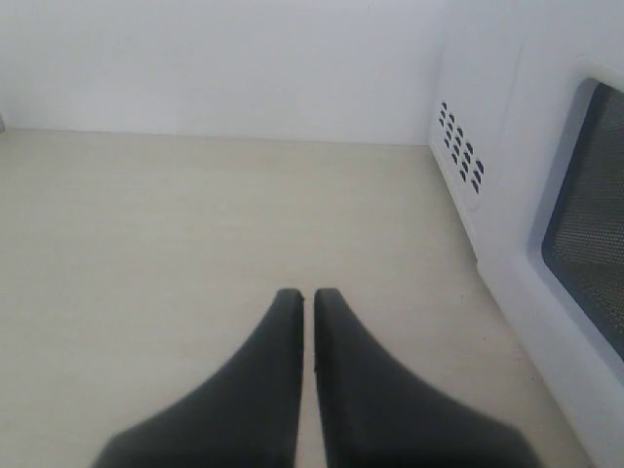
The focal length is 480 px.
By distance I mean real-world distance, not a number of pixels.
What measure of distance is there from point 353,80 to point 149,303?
0.38m

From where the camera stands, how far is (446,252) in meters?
0.45

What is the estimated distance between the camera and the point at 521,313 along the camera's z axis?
347mm

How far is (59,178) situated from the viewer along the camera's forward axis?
1.735 ft

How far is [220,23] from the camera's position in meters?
0.57

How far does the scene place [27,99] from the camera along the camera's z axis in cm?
63.4

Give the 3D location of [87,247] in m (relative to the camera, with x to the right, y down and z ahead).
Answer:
(-0.198, 0.031, 0.429)

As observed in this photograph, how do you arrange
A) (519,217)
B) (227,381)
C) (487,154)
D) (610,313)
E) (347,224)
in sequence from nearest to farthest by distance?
1. (227,381)
2. (610,313)
3. (519,217)
4. (487,154)
5. (347,224)

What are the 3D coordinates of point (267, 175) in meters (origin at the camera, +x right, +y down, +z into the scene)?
(-0.050, -0.044, 0.564)

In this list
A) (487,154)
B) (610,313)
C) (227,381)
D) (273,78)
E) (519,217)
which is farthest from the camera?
(273,78)

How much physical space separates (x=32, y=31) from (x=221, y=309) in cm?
45.2

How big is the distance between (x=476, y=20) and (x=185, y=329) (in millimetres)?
381

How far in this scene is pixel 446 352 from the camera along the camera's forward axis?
34.7 centimetres

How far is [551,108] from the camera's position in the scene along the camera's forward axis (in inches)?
11.85

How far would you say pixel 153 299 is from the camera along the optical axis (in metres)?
0.38

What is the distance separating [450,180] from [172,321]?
1.036 feet

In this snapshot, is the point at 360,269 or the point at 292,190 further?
the point at 292,190

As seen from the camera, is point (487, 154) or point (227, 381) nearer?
point (227, 381)

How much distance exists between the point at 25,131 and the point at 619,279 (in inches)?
26.26

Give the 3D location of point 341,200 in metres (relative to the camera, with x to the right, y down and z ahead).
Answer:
(0.035, -0.013, 0.523)

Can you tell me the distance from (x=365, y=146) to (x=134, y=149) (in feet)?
0.98

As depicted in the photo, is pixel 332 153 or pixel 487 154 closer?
pixel 487 154

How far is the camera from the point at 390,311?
0.38m
